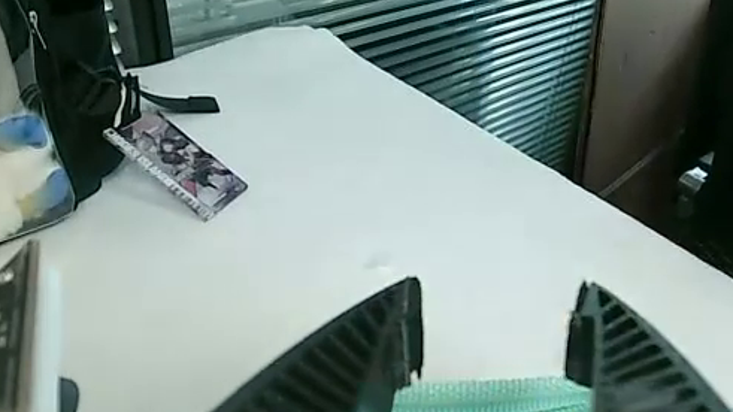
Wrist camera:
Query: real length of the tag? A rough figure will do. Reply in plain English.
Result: Maybe 101 mm.
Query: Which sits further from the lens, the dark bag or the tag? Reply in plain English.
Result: The tag is deeper.
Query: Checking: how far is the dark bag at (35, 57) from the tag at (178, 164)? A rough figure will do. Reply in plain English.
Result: It comes to 129 mm.
